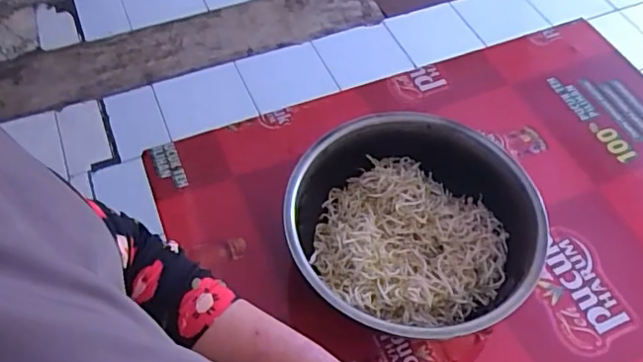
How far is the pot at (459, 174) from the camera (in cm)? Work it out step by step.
Opposite edges: (283, 224), (548, 224)
Physical size ≈ 32.7 cm
Apparent size = 548 − 283 = 265 px
Focal length ≈ 560 px
Depth = focal length × physical size / apparent size = 560 × 32.7 / 265 = 69.1 cm
